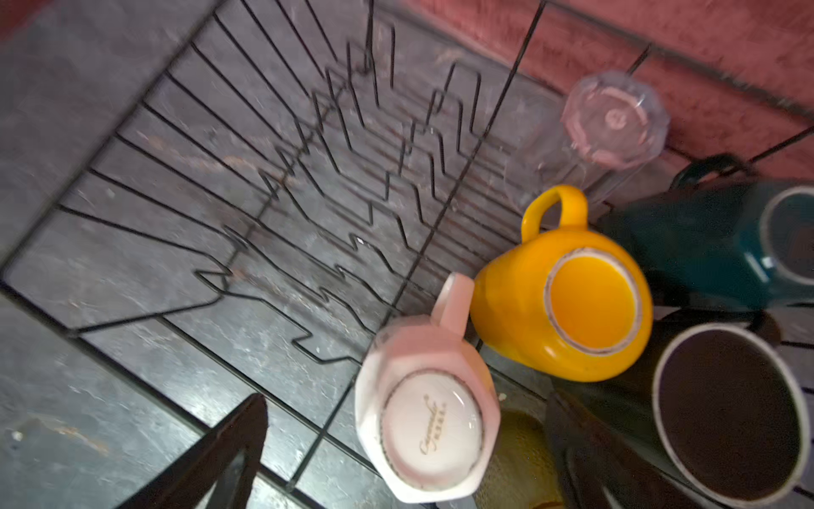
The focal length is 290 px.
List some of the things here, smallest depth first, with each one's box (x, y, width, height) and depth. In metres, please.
- white mug: [355, 273, 145, 230], 0.126 m
- yellow mug: [470, 185, 182, 197], 0.150 m
- clear glass cup: [505, 71, 164, 142], 0.186 m
- black wire dish rack: [0, 0, 809, 507], 0.296 m

